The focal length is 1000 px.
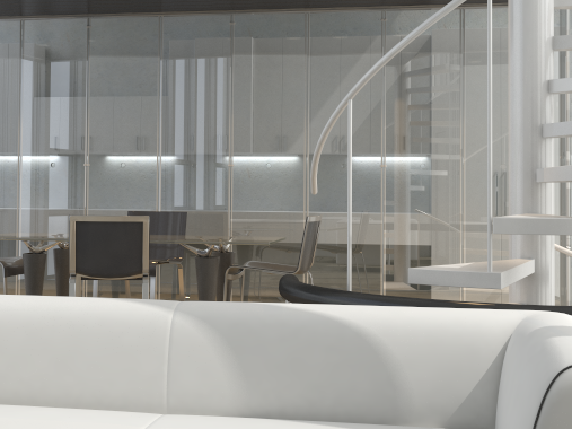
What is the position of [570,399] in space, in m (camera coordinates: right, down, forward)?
(0.65, 0.42, 2.39)

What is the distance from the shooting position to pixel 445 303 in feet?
12.0

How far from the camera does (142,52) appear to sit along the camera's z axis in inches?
352

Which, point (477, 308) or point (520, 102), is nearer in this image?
point (477, 308)

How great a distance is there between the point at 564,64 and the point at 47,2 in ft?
14.7

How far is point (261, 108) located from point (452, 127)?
5.44 feet

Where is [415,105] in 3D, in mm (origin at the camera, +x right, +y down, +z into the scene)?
(1108, -936, 8621)

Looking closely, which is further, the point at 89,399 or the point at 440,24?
the point at 440,24

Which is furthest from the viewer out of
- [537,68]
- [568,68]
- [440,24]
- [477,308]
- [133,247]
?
[440,24]

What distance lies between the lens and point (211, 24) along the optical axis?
8822 millimetres

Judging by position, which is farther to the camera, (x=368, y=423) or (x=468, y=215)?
(x=468, y=215)

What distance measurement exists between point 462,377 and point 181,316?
906 mm

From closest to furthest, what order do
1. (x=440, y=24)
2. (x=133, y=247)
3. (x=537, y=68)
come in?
(x=537, y=68) → (x=133, y=247) → (x=440, y=24)

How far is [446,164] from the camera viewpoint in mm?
8617

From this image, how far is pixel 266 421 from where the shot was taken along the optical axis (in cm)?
309

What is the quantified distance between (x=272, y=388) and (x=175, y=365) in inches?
12.7

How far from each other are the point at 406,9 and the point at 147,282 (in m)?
3.51

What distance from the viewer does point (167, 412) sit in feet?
10.6

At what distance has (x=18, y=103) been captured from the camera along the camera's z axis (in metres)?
9.11

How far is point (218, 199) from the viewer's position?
8.84 m

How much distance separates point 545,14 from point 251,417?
240 cm

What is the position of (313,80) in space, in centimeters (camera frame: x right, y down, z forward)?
(24, -117, 875)

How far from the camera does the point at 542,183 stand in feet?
14.9
